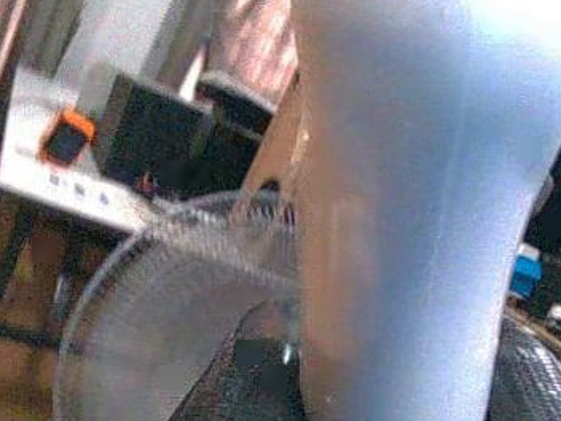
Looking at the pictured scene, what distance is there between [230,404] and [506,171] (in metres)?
0.035

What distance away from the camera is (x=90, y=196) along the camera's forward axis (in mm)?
1008

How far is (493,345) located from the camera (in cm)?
6.2

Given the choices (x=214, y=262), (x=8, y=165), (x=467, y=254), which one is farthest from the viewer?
(x=8, y=165)

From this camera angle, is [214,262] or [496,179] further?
[214,262]

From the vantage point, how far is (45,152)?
1.078m

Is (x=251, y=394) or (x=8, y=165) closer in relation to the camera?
(x=251, y=394)

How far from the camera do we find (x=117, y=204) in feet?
3.385

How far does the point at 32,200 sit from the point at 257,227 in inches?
12.70

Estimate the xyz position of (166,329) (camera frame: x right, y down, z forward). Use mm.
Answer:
(-136, 143, 774)

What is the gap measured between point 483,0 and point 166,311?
746 mm

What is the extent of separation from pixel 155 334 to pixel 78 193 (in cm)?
32.3

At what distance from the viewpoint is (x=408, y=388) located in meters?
0.060

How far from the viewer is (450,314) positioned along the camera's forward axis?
5.9 cm

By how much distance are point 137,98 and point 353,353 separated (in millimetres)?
1146

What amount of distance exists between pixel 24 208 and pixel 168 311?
29.3 centimetres

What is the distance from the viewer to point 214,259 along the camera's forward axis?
2.607 feet

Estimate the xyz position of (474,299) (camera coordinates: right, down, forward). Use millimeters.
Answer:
(18, 8, 60)

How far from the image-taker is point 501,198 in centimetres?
6.0

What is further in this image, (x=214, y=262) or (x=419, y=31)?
(x=214, y=262)

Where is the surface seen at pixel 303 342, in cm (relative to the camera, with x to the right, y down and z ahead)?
(0.2, 1.4, 6.7)

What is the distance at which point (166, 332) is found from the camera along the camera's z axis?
2.540 ft

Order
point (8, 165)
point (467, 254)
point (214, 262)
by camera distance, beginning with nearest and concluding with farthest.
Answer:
point (467, 254)
point (214, 262)
point (8, 165)
